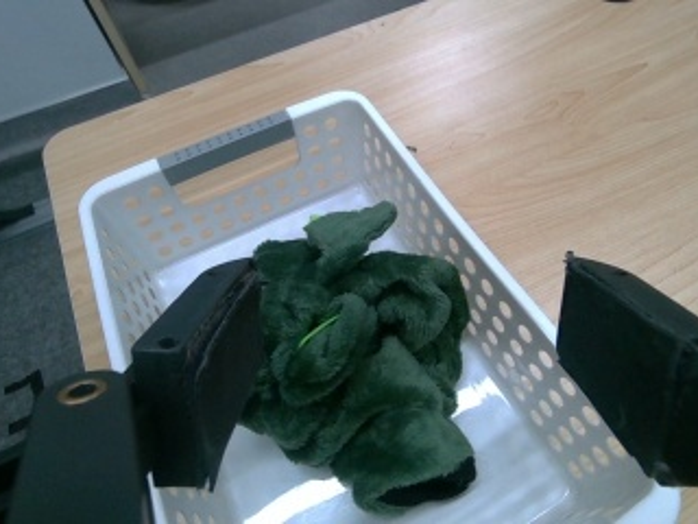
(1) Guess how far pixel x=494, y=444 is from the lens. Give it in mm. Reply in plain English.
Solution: Measured from the camera, pixel x=494, y=444 is 241 millimeters away.
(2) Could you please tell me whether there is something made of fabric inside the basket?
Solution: Yes, there is a crumpled, fuzzy cloth item in the basket.
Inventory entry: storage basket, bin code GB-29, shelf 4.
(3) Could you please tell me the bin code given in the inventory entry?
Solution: GB-29
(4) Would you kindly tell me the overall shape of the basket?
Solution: Roughly rectangular
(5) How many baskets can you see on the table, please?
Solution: One basket
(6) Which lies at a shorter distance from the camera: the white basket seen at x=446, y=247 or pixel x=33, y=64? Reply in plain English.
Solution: Between pixel x=33, y=64 and the white basket seen at x=446, y=247, the nearer to the camera turns out to be the white basket seen at x=446, y=247.
